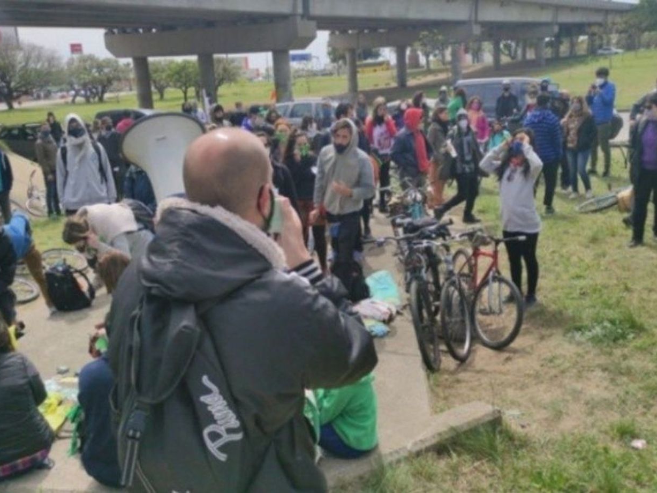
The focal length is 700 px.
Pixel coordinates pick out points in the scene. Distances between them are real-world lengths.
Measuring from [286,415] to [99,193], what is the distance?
7.32 m

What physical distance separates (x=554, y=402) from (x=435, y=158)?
19.8ft

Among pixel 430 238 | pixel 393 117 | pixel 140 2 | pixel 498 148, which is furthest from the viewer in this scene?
pixel 140 2

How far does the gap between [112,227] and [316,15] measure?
107 ft

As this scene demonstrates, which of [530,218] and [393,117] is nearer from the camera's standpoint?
[530,218]

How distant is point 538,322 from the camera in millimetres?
6462

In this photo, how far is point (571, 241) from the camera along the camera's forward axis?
8933mm

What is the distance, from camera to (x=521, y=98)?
1804cm

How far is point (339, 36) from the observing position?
5553cm

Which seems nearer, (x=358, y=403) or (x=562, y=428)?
(x=358, y=403)

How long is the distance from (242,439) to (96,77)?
240 feet

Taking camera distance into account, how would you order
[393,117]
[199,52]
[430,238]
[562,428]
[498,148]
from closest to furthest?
[562,428]
[430,238]
[498,148]
[393,117]
[199,52]

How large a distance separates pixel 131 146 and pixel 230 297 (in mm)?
4520

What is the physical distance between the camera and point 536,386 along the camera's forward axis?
16.8ft

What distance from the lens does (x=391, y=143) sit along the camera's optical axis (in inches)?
439

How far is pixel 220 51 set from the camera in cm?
3800

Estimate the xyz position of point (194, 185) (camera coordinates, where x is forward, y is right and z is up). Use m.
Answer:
(1.67, -0.32, 0.15)

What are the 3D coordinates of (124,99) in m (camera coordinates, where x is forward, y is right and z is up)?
(65.74, -19.38, 13.91)

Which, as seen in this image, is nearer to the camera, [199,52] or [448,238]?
[448,238]

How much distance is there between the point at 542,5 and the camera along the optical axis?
188 feet

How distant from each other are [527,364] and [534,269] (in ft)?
4.55

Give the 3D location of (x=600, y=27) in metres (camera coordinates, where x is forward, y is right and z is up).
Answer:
(78.60, 30.15, 24.33)

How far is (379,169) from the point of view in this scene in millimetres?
11325
